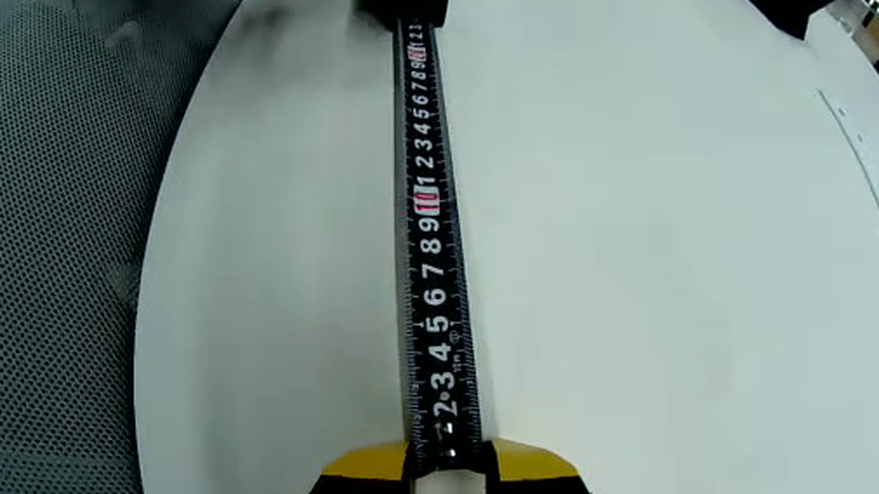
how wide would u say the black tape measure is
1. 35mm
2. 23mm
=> 2. 23mm
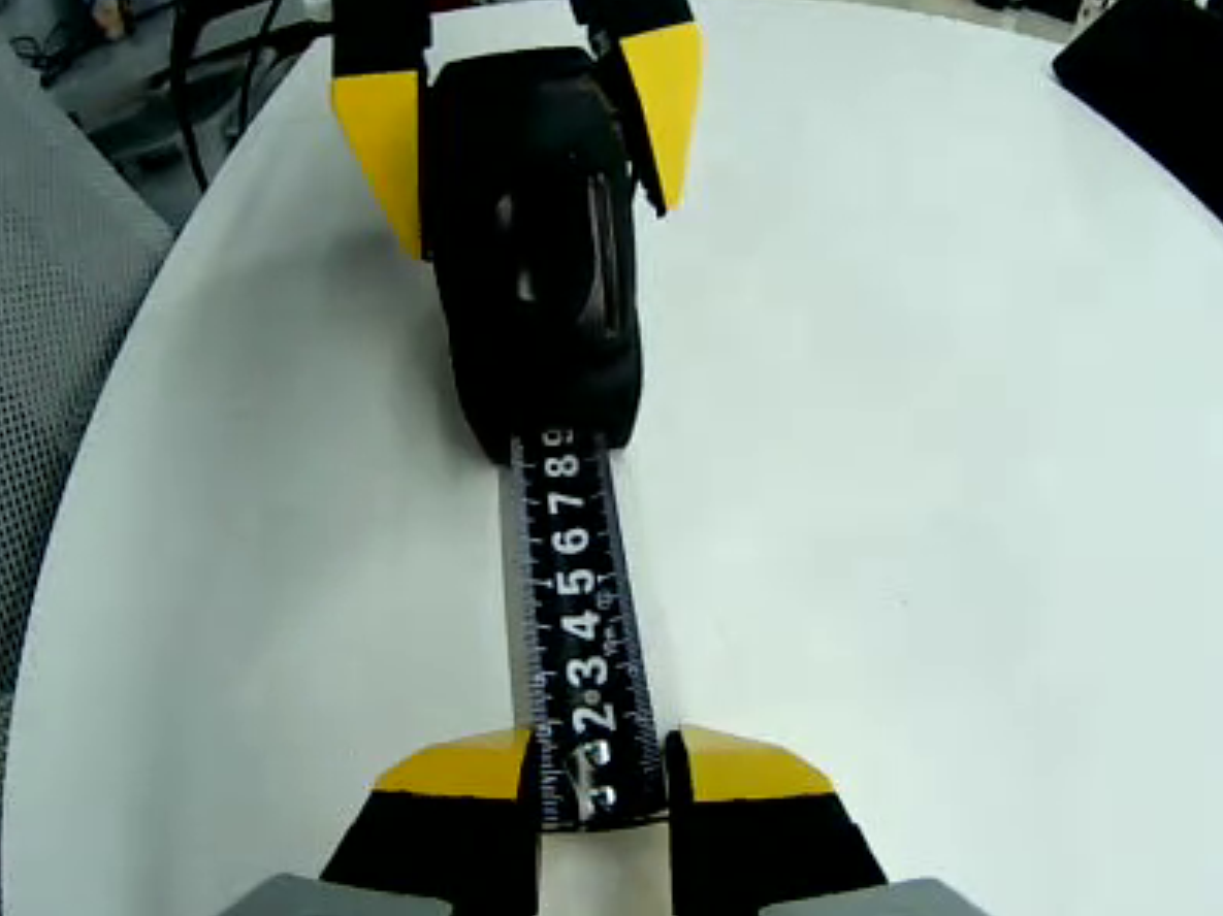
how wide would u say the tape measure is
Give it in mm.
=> 23mm.
